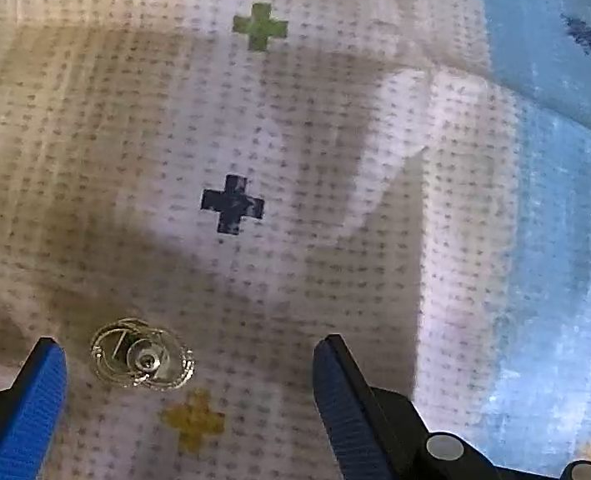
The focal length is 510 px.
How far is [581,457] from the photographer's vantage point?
13.7 cm

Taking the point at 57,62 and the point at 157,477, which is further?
the point at 57,62

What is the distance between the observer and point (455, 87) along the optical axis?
0.15 m

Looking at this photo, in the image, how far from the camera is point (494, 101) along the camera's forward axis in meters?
0.15

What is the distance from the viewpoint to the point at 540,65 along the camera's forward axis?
0.572 ft

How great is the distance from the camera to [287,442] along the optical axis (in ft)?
0.39

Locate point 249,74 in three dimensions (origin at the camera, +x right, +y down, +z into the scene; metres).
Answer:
(-0.013, -0.049, 0.146)

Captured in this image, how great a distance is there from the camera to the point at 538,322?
0.14 meters

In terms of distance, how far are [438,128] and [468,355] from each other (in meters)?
0.07

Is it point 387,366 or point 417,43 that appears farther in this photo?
point 417,43

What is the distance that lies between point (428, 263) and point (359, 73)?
0.196ft

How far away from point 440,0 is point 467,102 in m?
0.05

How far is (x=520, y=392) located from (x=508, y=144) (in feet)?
0.24

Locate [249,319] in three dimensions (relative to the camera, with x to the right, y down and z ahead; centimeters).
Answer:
(-1.1, 2.0, 12.8)

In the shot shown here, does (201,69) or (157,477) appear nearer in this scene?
(157,477)

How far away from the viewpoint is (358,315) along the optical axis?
5.19 inches

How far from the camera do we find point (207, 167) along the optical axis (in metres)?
0.14
